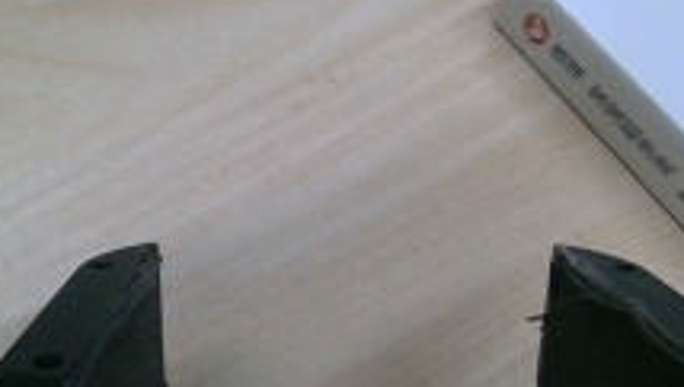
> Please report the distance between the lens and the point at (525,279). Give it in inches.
About 5.2 in.
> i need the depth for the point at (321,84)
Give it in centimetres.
It's about 14.6 cm away.
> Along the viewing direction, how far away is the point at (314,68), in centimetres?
Roughly 14.8 cm from the viewpoint.
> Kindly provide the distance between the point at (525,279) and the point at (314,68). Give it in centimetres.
The distance is about 6.0 cm.
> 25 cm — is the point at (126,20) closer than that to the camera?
Yes
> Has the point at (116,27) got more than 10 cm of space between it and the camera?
Yes
